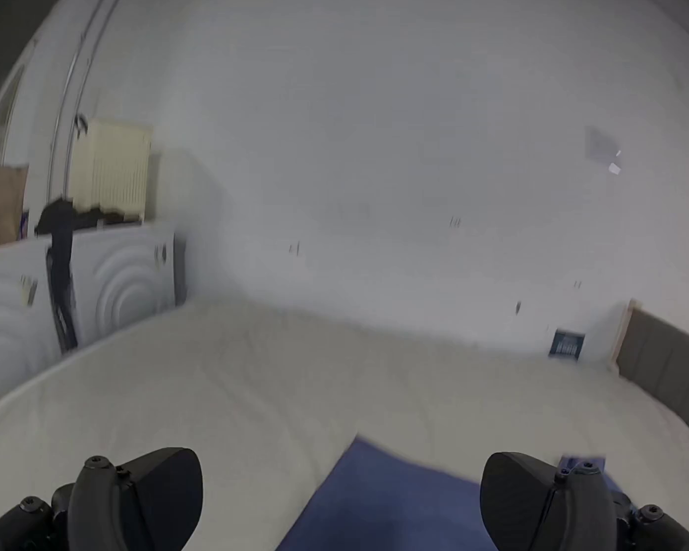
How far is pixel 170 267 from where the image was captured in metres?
1.19

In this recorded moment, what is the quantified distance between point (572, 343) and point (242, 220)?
162.6 cm

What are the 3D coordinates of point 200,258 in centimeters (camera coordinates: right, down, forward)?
(-73.1, -10.5, 132.8)

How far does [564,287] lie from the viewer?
98.1 centimetres

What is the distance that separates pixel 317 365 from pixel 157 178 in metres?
1.40

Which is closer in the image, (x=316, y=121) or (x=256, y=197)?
(x=316, y=121)

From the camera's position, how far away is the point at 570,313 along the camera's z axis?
38.75 inches

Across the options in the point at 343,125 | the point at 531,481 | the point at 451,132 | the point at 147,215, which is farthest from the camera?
the point at 147,215

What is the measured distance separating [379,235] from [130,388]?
986 mm

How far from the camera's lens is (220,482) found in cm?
32.4

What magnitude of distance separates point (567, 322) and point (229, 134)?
1777 millimetres

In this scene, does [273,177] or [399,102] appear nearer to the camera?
[399,102]

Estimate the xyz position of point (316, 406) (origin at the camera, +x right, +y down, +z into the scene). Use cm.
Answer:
(-5.9, 27.7, 55.3)

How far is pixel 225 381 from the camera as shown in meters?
0.59

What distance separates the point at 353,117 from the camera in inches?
42.35

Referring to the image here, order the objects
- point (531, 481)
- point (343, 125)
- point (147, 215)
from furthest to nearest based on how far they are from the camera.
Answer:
point (147, 215)
point (343, 125)
point (531, 481)

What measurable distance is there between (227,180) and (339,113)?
595mm

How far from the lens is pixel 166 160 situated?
130.0 centimetres

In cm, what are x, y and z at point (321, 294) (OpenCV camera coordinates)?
(-9.9, 8.1, 121.1)

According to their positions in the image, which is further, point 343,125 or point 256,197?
point 256,197

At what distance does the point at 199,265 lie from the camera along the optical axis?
1.33m

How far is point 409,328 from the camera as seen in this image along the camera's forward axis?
114.9cm

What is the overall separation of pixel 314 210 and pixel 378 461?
980 mm
